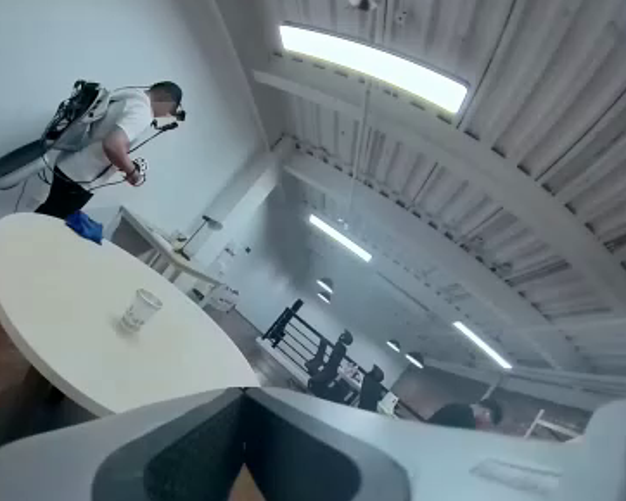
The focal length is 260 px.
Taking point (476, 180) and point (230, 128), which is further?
point (230, 128)

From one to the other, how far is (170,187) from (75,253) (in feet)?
6.617

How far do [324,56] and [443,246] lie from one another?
2446 millimetres

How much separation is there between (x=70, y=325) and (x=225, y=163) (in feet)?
9.221

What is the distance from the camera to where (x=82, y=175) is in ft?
3.028

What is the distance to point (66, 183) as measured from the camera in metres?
0.895

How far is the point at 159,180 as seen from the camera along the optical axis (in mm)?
2113

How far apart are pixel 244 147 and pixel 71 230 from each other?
2.604 m

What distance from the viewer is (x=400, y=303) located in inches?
186.13

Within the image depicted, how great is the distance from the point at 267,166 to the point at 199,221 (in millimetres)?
1117

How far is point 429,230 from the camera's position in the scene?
3098 mm

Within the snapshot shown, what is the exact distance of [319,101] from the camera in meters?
2.119

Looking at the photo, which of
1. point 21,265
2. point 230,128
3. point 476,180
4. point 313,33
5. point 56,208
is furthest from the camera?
point 230,128

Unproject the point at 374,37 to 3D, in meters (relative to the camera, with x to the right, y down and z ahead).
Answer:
(0.487, -1.447, 1.560)

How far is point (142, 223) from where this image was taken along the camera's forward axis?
1.875 metres

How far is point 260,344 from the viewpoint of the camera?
14.423ft

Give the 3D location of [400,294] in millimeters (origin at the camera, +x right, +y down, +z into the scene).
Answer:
(1595, 778, 4745)

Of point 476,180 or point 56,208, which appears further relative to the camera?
point 476,180

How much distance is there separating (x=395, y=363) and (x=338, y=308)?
4.707 ft

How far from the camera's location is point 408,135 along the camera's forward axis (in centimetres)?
189.5

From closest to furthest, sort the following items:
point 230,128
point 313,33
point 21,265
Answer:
point 21,265 → point 313,33 → point 230,128

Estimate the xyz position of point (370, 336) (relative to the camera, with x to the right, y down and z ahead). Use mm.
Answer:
(1081, 1525, 4651)

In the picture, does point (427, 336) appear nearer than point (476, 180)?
No
